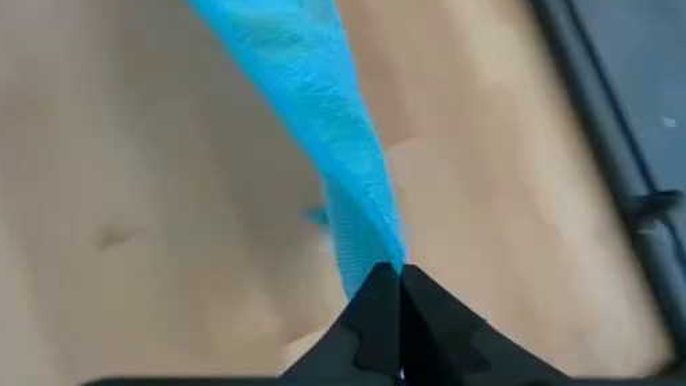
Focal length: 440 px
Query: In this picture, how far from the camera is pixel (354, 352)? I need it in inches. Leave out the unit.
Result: 2.4
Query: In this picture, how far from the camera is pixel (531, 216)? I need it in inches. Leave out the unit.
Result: 17.2
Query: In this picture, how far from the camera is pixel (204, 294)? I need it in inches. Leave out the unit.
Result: 13.0
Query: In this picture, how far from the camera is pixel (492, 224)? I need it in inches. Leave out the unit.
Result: 16.5
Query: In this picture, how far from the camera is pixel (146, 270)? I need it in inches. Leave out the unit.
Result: 12.7
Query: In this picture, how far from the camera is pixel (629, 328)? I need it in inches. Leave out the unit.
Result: 17.5
